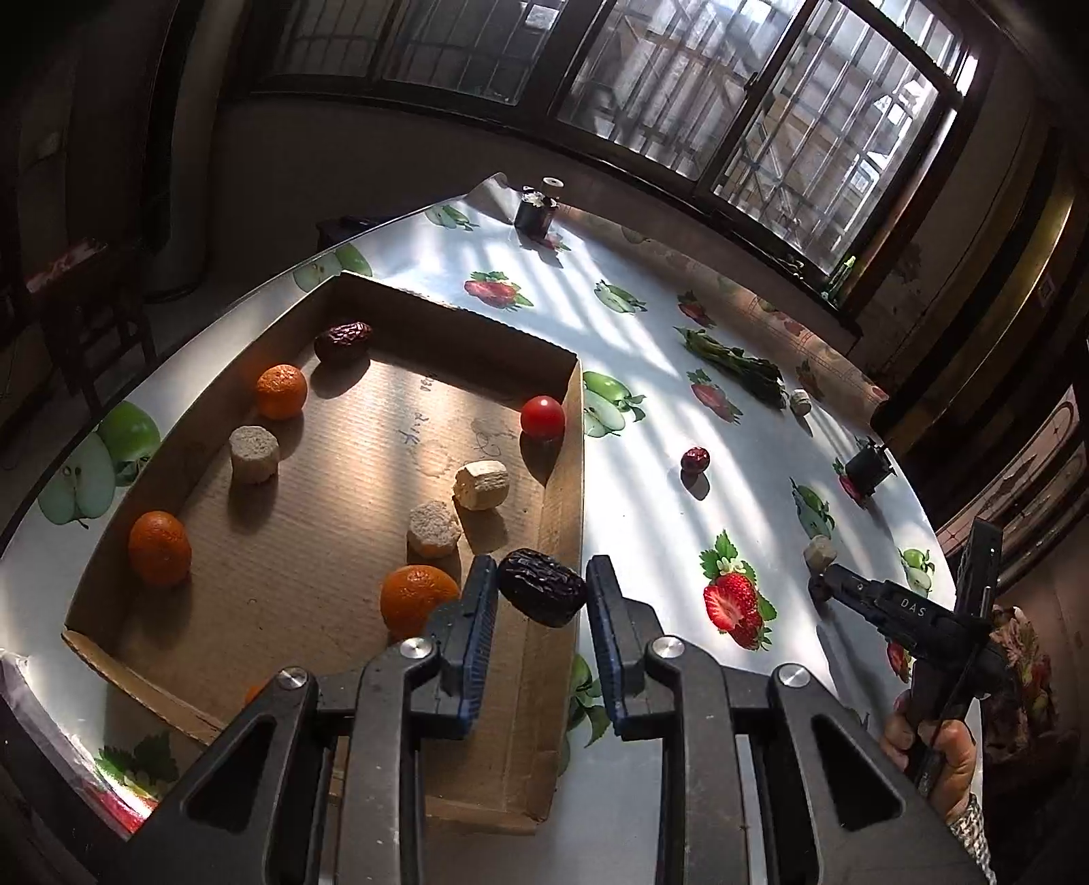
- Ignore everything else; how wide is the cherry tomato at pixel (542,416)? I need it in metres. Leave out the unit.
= 0.028
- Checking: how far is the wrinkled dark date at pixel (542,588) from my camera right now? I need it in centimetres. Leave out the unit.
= 11.2
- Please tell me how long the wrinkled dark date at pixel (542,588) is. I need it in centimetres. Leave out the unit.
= 2.6
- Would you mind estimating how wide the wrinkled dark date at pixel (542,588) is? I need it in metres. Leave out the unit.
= 0.018
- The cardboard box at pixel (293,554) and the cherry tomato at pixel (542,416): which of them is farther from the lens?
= cherry tomato
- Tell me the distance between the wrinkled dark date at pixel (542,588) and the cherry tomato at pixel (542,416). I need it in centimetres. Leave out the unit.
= 16.9
